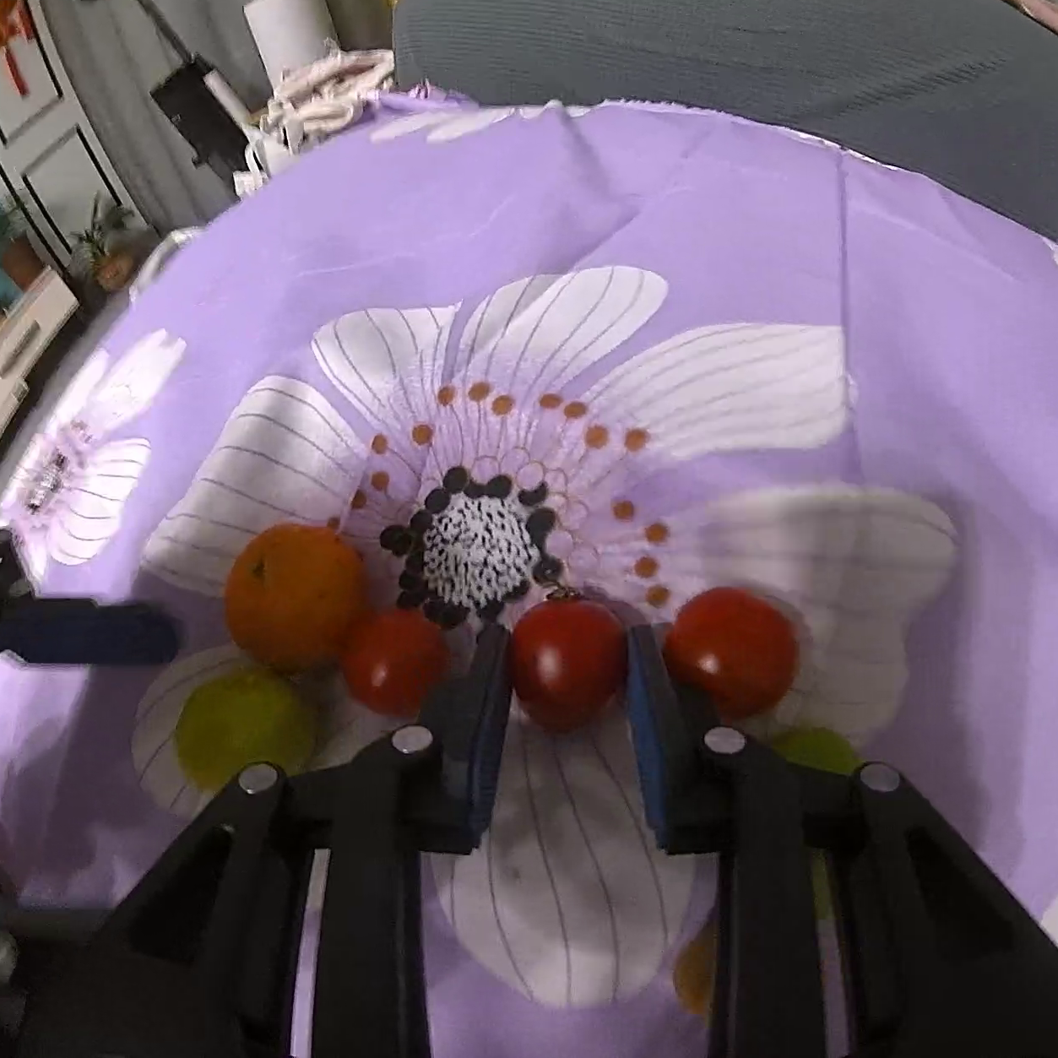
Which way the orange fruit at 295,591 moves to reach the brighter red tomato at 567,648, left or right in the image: right.
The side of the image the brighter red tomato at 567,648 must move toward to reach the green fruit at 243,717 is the left.
